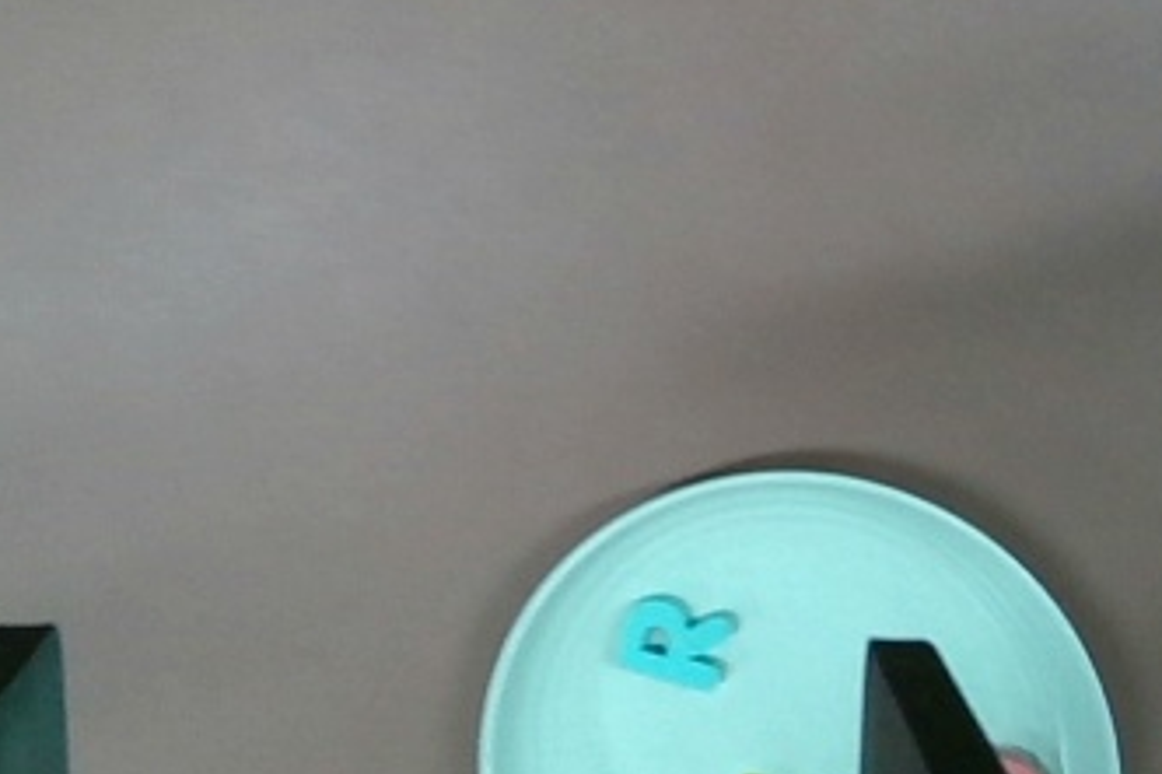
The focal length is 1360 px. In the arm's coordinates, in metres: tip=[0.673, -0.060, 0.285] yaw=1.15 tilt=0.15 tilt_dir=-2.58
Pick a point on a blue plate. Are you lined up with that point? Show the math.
Blue plate: pixel (677, 667)
Spot straight below the gripper: (632, 372)
Offset right in the image ~ 0.013 m
Offset up in the image ~ -0.097 m
Image right, in the arm's axes = (cos(yaw), sin(yaw)) = (cos(1.15), sin(1.15)) = (0.408, 0.913)
Image up, in the arm's axes = (-sin(yaw), cos(yaw)) = (-0.913, 0.408)
Move = offset right * image right + offset up * image up = 0.013 * (0.408, 0.913) + (-0.097) * (-0.913, 0.408) = (0.094, -0.028) m
New position = tip + move = (0.673, -0.060) + (0.094, -0.028) = (0.767, -0.088) m
Length of the move = sqrt(0.094**2 + (-0.028)**2) = 0.098 m
Lined up (within 0.02 m)? 0.098 >= 0.02, so no
